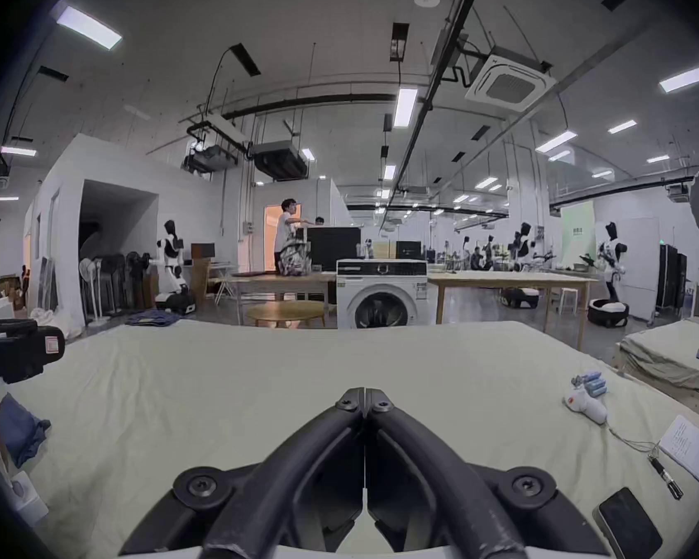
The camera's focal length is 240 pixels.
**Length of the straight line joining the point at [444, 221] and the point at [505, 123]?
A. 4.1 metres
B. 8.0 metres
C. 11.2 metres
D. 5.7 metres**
A

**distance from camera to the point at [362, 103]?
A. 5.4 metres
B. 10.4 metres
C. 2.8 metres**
A

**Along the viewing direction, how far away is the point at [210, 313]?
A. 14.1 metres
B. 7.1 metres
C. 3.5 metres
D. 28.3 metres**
C

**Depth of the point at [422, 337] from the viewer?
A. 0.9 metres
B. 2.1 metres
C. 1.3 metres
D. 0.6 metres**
A

